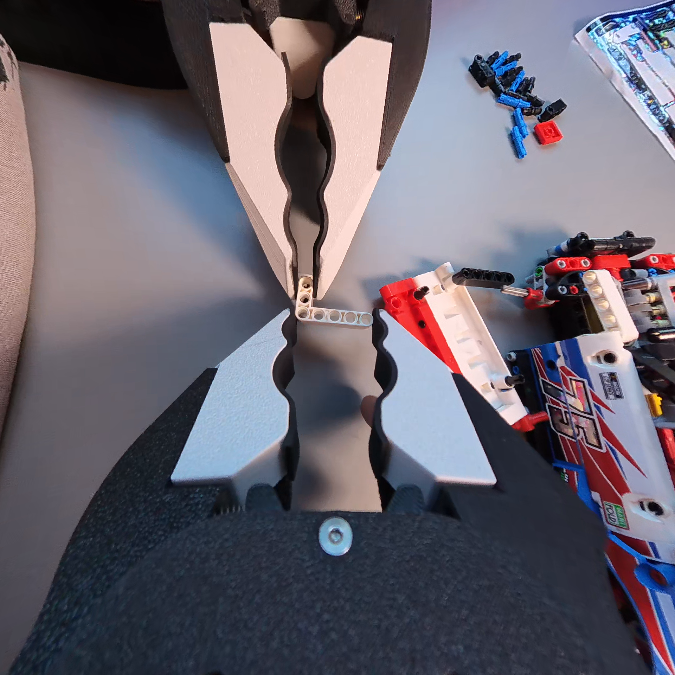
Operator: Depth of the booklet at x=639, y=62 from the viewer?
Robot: Around 24 centimetres.
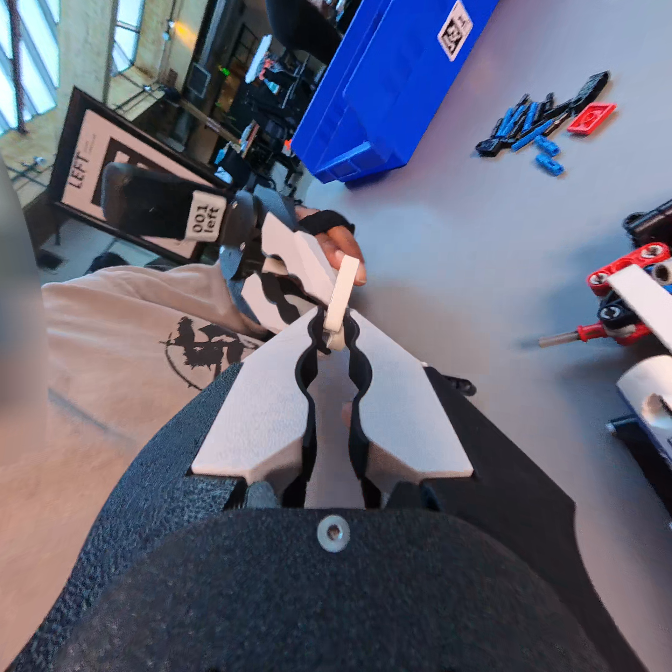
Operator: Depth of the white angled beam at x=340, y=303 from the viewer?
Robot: Around 14 centimetres.
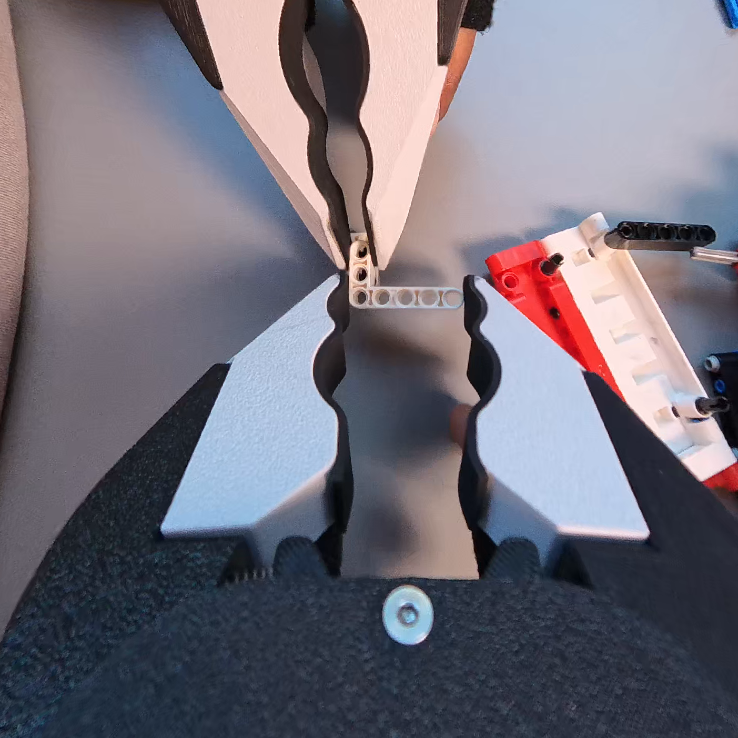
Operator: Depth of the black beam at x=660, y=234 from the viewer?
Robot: Around 14 centimetres.
